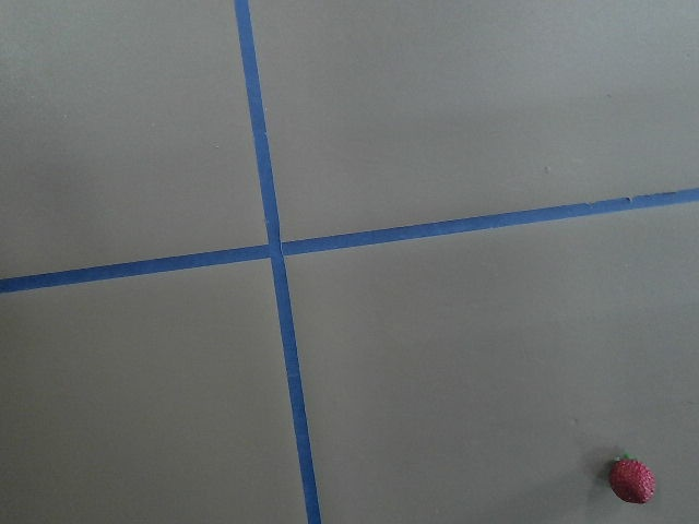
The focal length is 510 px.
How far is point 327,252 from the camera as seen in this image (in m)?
0.372

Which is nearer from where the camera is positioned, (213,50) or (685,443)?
(213,50)

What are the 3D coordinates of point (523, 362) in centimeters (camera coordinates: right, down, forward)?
(13.0, 7.4, 38.1)

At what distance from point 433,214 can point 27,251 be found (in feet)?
0.964

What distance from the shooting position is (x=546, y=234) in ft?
1.241

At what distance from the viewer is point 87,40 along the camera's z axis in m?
0.359

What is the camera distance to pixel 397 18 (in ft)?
1.205

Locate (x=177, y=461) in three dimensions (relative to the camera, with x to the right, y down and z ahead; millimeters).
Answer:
(-127, 144, 373)

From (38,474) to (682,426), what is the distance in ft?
1.588

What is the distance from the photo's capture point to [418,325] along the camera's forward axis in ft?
1.236

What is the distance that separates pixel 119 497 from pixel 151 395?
0.079m

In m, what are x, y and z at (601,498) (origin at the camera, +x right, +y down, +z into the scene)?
(0.193, 0.179, 0.388)

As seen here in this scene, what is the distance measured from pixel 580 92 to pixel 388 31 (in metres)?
0.149

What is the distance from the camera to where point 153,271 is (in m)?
0.367

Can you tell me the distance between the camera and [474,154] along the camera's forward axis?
0.374m

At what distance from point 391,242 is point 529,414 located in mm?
166

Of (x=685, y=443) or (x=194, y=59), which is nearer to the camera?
(x=194, y=59)

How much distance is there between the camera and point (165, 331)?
0.369m

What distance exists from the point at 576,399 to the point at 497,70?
0.253 m

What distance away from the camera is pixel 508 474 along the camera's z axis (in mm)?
384
